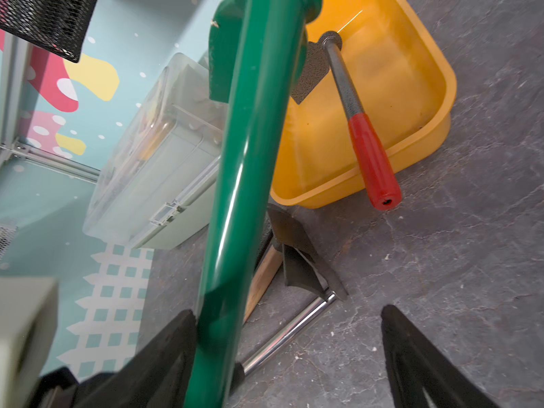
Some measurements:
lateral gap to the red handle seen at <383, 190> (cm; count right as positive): 8.2
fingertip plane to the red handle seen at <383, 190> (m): 0.116
